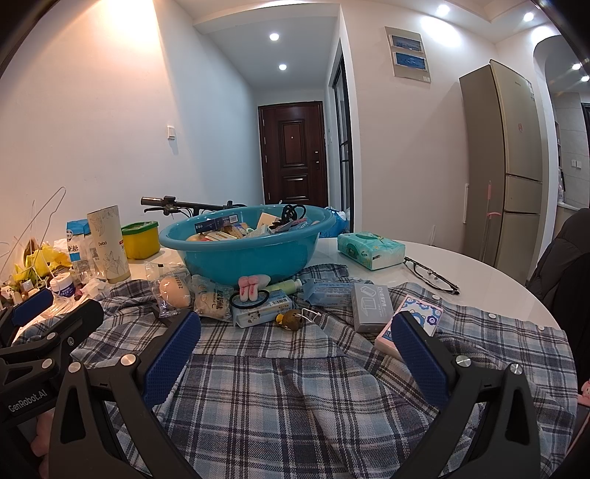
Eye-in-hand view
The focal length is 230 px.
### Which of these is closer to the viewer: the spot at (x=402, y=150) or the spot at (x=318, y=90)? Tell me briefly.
Looks like the spot at (x=402, y=150).

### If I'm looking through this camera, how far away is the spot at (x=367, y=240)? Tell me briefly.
0.4 m or so.

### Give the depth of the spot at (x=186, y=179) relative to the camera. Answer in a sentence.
It's roughly 1.5 m from the lens.

